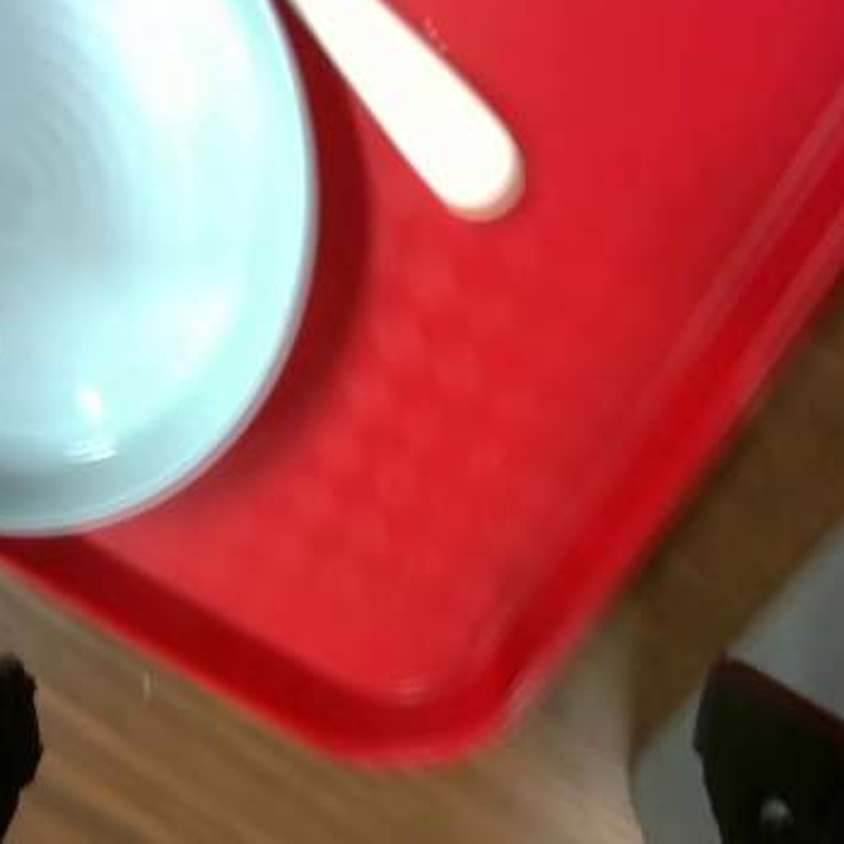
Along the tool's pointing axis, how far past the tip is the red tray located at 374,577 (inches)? 4.5 inches more.
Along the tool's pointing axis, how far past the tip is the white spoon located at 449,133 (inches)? 4.9 inches more.
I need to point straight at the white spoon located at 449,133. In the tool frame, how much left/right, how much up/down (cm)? Move 2.0 centimetres right and 5.3 centimetres up.
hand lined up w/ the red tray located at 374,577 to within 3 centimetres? no
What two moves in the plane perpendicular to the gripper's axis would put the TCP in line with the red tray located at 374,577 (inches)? Go 0.1 inches right and 2.7 inches down.
